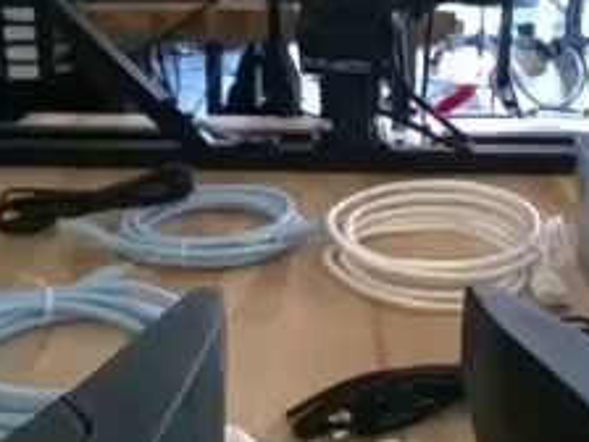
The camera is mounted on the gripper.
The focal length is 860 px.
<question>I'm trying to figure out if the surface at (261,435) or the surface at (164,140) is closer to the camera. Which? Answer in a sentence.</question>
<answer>The surface at (261,435) is closer to the camera.</answer>
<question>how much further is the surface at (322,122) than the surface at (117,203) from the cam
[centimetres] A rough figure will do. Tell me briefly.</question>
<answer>11 cm behind.</answer>
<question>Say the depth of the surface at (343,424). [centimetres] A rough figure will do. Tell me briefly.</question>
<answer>Around 40 cm.</answer>
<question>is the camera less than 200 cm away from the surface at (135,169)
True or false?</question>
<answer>True.</answer>
